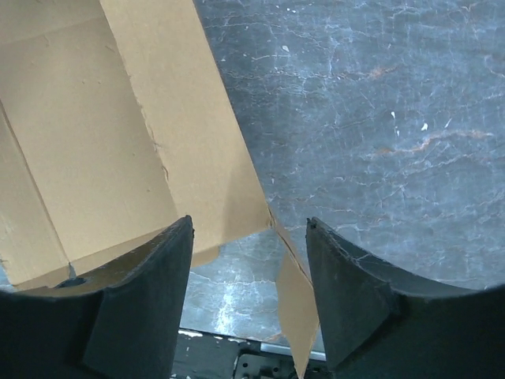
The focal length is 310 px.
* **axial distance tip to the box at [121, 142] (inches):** 7.4
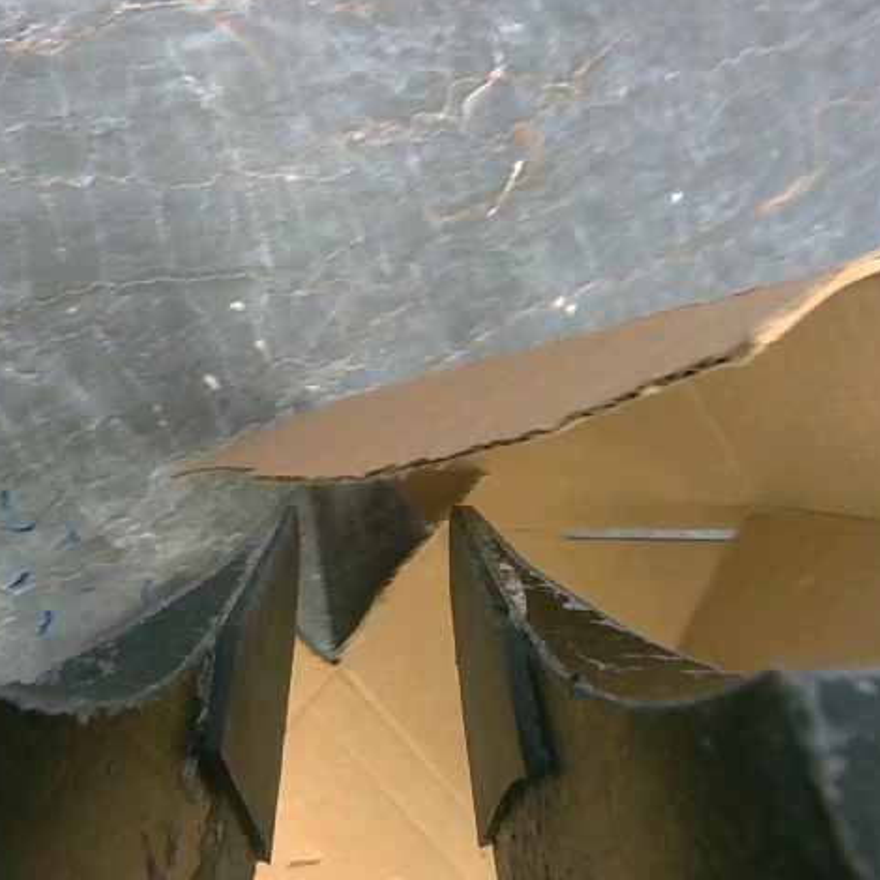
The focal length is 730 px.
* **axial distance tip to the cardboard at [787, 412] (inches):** 0.5
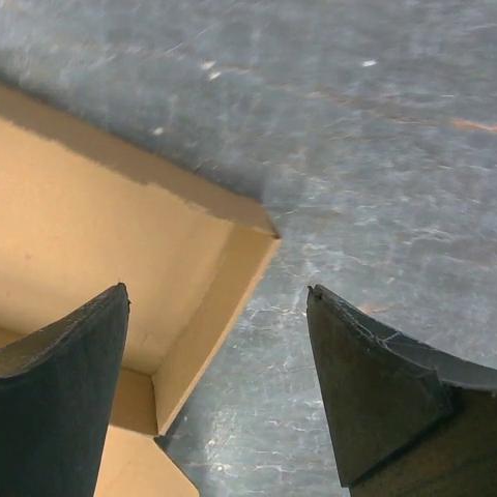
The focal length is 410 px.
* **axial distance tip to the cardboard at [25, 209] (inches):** 4.8
